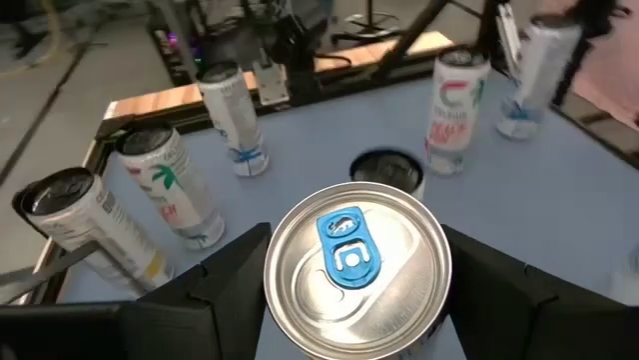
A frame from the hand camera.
Q: open gripper how much for the neighbour can at pixel (223,85)? A rough figure will do.
A: ~0.06 metres
Q: How far is the white can at pixel (70,206) from the canned beverage at pixel (357,266)? A rough figure will do.
A: ~0.27 metres
Q: Give the true size of the neighbour can at pixel (223,85) along its longest axis. A rough figure will do.
A: ~0.16 metres
Q: Could you estimate how far the neighbour can at pixel (223,85) is from the camera? A rough figure will do.
A: ~0.38 metres
